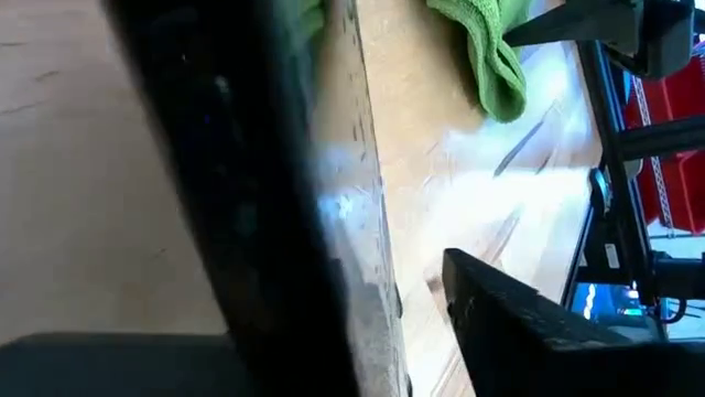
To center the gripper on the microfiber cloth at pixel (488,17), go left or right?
From what I can see, right.
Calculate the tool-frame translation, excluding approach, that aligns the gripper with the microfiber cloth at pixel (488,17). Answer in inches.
Shift 2.5 in to the right and 3.4 in up.
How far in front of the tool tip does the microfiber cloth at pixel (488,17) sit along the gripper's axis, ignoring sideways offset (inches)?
Approximately 5.0 in.
